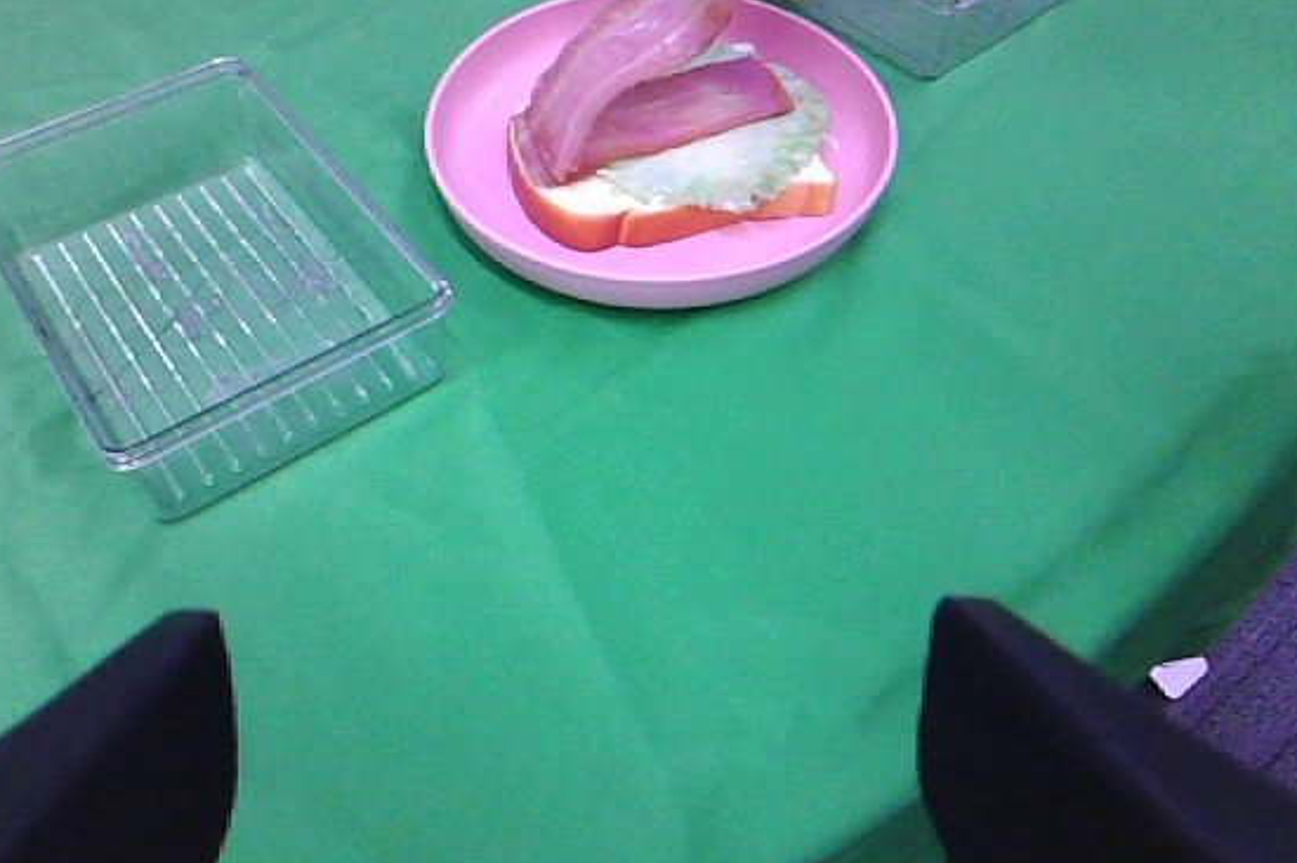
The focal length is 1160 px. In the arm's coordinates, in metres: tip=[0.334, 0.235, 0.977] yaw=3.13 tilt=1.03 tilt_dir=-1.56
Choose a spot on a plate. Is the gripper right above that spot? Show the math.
Plate: pixel (727, 265)
Spot straight below the gripper: below the image
Gap right in the image ~ 0.065 m
Gap up in the image ~ 0.297 m
Image right, in the arm's axes = (cos(yaw), sin(yaw)) = (cos(3.13), sin(3.13)) = (-1.000, 0.012)
Image up, in the arm's axes = (-sin(yaw), cos(yaw)) = (-0.012, -1.000)
Move = gap right * image right + gap up * image up = 0.065 * (-1.000, 0.012) + 0.297 * (-0.012, -1.000) = (-0.069, -0.296) m
New position = tip + move = (0.334, 0.235) + (-0.069, -0.296) = (0.265, -0.061) m
Distance to move = sqrt((-0.069)**2 + (-0.296)**2) = 0.304 m
Lined up (within 0.02 m)? 0.304 >= 0.02, so no
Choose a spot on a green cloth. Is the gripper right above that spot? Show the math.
Green cloth: pixel (574, 630)
Spot straight below the gripper: below the image
Gap right in the image ~ 0.001 m
Gap up in the image ~ 0.129 m
Image right, in the arm's axes = (cos(yaw), sin(yaw)) = (cos(3.13), sin(3.13)) = (-1.000, 0.012)
Image up, in the arm's axes = (-sin(yaw), cos(yaw)) = (-0.012, -1.000)
Move = gap right * image right + gap up * image up = 0.001 * (-1.000, 0.012) + 0.129 * (-0.012, -1.000) = (-0.003, -0.129) m
New position = tip + move = (0.334, 0.235) + (-0.003, -0.129) = (0.331, 0.106) m
Distance to move = sqrt((-0.003)**2 + (-0.129)**2) = 0.129 m
Lined up (within 0.02 m)? 0.129 >= 0.02, so no
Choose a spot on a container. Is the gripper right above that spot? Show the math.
Container: pixel (225, 302)
Spot straight below the gripper: below the image
Gap right in the image ~ -0.149 m
Gap up in the image ~ 0.284 m
Image right, in the arm's axes = (cos(yaw), sin(yaw)) = (cos(3.13), sin(3.13)) = (-1.000, 0.012)
Image up, in the arm's axes = (-sin(yaw), cos(yaw)) = (-0.012, -1.000)
Move = gap right * image right + gap up * image up = -0.149 * (-1.000, 0.012) + 0.284 * (-0.012, -1.000) = (0.146, -0.286) m
New position = tip + move = (0.334, 0.235) + (0.146, -0.286) = (0.480, -0.051) m
Distance to move = sqrt(0.146**2 + (-0.286)**2) = 0.321 m
Lined up (within 0.02 m)? 0.321 >= 0.02, so no
